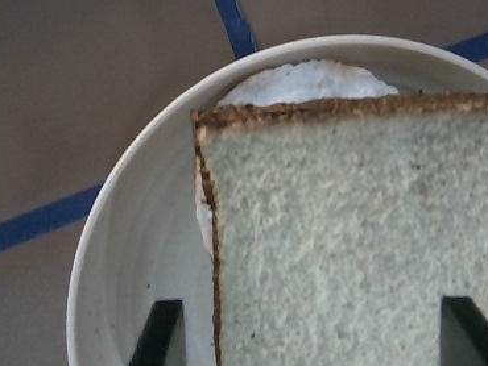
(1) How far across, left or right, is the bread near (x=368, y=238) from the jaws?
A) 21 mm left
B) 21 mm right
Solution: B)
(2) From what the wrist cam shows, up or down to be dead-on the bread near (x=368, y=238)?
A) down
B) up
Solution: B)
